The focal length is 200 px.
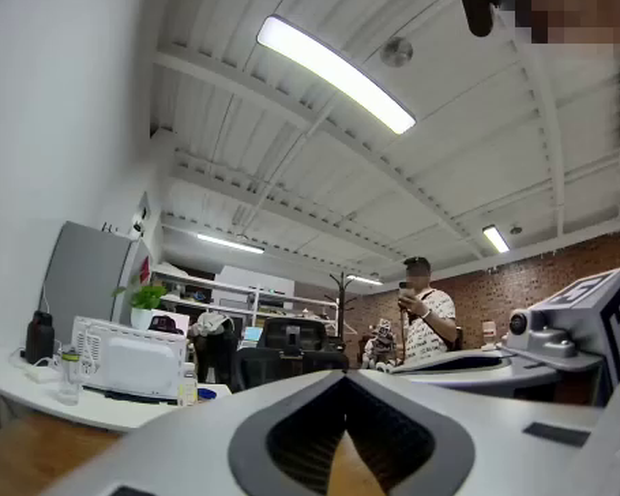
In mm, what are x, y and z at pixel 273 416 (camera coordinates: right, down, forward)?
(-15, 59, 60)

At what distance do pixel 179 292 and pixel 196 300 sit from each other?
1.332ft

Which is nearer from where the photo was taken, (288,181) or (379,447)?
(379,447)

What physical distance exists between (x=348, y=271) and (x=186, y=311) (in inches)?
133.26

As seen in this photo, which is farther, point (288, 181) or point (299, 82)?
point (288, 181)

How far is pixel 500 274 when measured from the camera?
2983 millimetres

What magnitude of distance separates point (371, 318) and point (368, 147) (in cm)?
385.0

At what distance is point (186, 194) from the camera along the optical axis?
9.486 feet

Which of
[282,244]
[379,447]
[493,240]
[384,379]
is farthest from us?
[282,244]

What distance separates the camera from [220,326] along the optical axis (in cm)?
176.0

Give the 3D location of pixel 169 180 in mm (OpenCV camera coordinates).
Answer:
(-1731, -846, 2301)

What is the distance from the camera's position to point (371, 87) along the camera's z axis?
107.2cm

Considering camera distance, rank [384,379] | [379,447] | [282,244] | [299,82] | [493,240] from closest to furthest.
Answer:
[379,447], [384,379], [299,82], [493,240], [282,244]

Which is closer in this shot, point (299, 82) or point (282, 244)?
point (299, 82)

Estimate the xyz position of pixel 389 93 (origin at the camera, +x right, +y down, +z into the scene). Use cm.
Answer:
(46.6, -100.0, 109.6)

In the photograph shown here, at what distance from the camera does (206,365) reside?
1695 mm

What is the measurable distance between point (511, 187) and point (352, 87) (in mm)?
2388

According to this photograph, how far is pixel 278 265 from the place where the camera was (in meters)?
4.323

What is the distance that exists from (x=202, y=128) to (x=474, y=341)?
5.342 m

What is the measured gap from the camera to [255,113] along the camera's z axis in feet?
5.685

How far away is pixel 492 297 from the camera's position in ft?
9.811

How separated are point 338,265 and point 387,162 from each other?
2.973 metres

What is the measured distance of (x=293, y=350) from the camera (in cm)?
79.0
